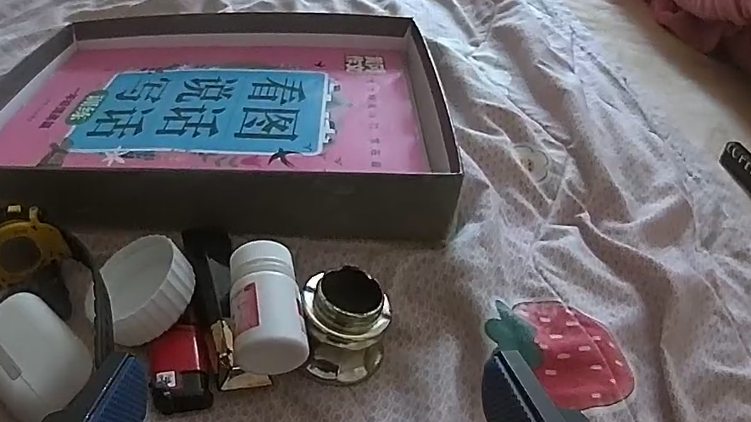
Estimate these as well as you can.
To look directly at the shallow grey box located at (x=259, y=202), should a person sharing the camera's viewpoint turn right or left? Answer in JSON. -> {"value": "left"}
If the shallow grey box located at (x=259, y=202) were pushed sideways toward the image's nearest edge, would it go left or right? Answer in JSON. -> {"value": "left"}
